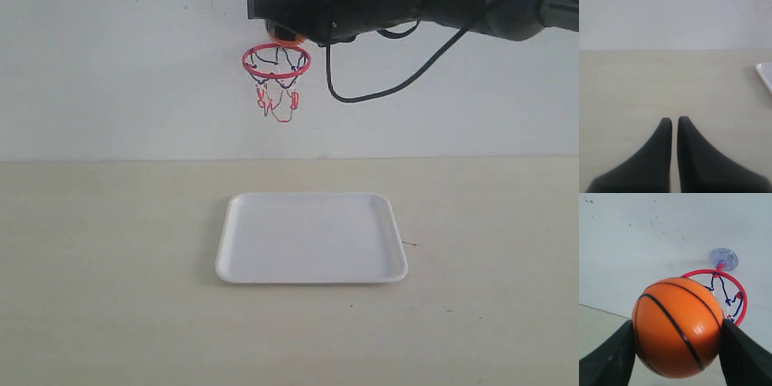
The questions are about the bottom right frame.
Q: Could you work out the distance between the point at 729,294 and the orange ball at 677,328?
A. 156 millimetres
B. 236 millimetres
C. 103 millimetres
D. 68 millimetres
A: B. 236 millimetres
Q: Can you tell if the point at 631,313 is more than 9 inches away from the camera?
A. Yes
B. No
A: A. Yes
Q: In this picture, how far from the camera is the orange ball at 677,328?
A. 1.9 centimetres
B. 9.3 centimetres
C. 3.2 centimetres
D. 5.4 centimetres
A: B. 9.3 centimetres
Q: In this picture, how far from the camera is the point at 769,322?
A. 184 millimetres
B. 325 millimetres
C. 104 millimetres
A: B. 325 millimetres
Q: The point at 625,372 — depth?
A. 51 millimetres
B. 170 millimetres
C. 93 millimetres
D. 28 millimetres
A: C. 93 millimetres
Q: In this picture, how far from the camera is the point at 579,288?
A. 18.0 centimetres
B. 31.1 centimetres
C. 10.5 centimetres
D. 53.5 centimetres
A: D. 53.5 centimetres
